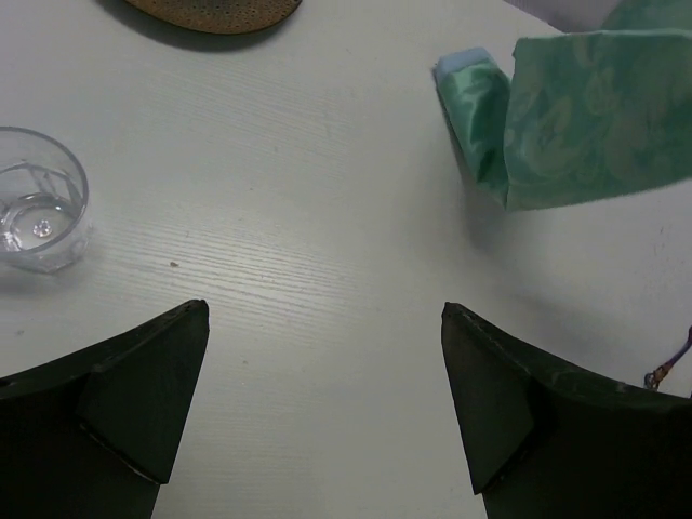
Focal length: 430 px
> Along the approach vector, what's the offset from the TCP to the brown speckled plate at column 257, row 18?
0.391 m
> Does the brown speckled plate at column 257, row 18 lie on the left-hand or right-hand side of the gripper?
left
